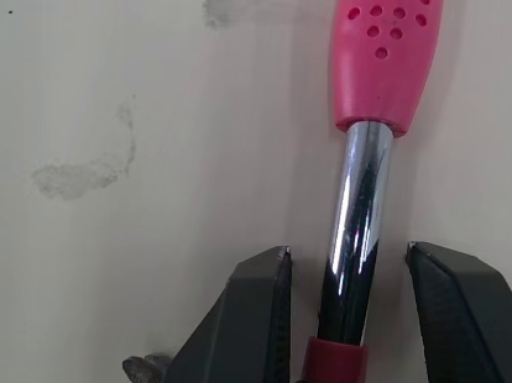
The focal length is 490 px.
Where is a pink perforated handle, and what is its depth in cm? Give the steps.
Position in the image: (387, 25)
Edges: (336, 18), (438, 30)
Size in the image = √((438 - 336)² + (30 - 18)²) = 103 px
Real size ≈ 2.1 cm
Depth = focal length × real size / size in the image = 490 × 2.1 / 103 = 10.0 cm
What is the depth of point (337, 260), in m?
0.093
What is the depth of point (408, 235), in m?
0.101
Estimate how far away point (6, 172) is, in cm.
10.5
